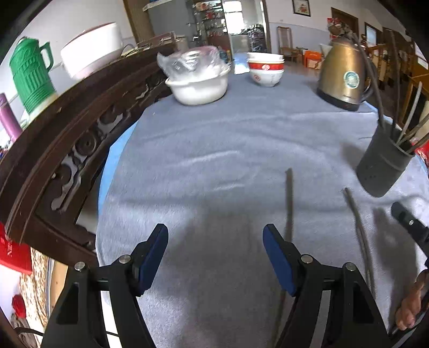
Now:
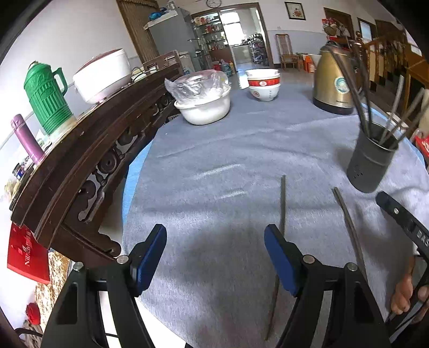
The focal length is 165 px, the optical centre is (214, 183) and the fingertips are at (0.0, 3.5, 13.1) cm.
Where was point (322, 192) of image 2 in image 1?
[331, 192]
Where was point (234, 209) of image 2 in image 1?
[228, 204]
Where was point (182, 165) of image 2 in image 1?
[170, 149]
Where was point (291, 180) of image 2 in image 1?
[297, 174]
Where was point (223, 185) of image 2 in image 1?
[216, 175]
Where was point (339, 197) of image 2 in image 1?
[350, 199]
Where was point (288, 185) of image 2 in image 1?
[294, 181]
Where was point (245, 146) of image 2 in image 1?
[244, 131]
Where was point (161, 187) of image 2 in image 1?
[142, 174]
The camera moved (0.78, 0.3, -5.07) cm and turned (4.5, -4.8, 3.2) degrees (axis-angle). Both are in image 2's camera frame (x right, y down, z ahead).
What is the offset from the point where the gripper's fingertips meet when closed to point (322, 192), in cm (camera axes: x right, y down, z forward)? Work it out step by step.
Same point in image 1: (331, 192)
Lens distortion: too large to triangulate
Depth by eye ≈ 22.6 cm
Right of the camera ≈ 17.5 cm
Down from the camera ≈ 1.4 cm
Offset = (right, down, depth) − fingertips = (17.5, 1.4, 22.6) − (0.0, 3.5, 13.1) = (17.5, -2.1, 9.5) cm
Between the fingers? no
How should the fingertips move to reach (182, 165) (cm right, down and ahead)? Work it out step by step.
Same point in image 1: (170, 149)
Lens distortion: small
Without the rotation = (170, 149) rotated by (-4.5, 4.8, -3.2) degrees = (184, 165)
Parallax in x = 184 − 182 = 2 px, too small to triangulate
Depth by eye ≈ 36.4 cm
Right of the camera = (x − centre x) × depth ÷ focal length = (182 − 214) × 36.4 ÷ 165 = -7.1 cm
Down from the camera = (y − centre y) × depth ÷ focal length = (165 − 183) × 36.4 ÷ 165 = -4.0 cm
Offset = (right, down, depth) − fingertips = (-7.1, -4.0, 36.4) − (0.0, 3.5, 13.1) = (-7.1, -7.5, 23.3) cm
Between the fingers? no
